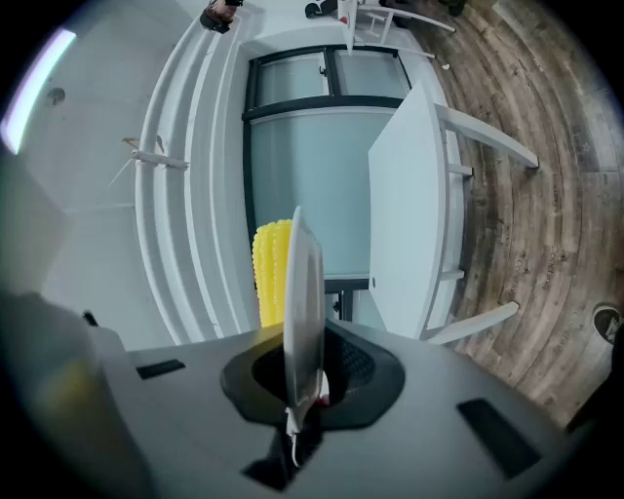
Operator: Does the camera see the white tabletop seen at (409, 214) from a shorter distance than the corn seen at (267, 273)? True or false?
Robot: False
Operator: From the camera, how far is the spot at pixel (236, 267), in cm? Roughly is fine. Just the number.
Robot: 105
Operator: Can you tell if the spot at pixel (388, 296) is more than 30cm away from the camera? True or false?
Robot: True
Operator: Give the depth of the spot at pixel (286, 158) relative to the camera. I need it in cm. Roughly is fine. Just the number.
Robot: 112
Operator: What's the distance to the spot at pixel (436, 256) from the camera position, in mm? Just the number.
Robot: 302
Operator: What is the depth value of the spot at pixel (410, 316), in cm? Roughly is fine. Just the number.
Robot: 41
